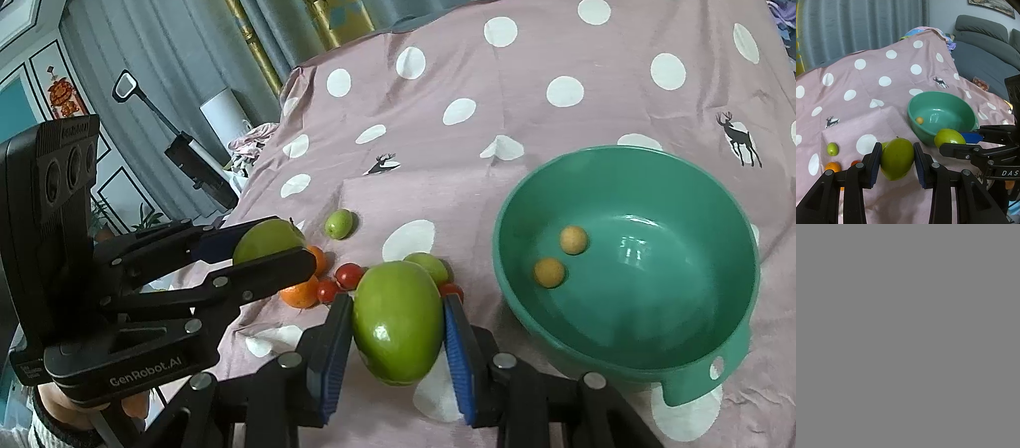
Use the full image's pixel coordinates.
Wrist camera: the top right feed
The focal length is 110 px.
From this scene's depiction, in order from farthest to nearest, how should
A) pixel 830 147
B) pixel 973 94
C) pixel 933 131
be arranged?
pixel 973 94 > pixel 933 131 > pixel 830 147

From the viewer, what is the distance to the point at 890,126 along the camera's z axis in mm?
319

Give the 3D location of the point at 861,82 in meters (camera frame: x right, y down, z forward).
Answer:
(-0.244, -0.160, 0.511)

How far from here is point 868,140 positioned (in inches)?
11.49

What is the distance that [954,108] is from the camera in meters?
0.36

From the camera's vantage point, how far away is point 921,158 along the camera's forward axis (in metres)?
0.09

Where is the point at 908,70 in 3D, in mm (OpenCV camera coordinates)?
(8, -248, 597)

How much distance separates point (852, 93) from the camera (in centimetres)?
47.5

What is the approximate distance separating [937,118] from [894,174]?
0.31 m

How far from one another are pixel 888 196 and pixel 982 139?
21.4cm

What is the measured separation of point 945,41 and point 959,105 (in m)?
0.58

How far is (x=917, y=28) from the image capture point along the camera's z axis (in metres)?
0.66

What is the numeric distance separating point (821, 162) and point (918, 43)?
78.2 centimetres

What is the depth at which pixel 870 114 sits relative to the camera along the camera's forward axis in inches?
13.54

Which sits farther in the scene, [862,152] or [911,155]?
[862,152]

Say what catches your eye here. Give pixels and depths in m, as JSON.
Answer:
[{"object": "large green fruit", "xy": [897, 159], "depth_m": 0.089}]

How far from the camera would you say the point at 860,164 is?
2.82 inches

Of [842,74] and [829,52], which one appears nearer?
[842,74]
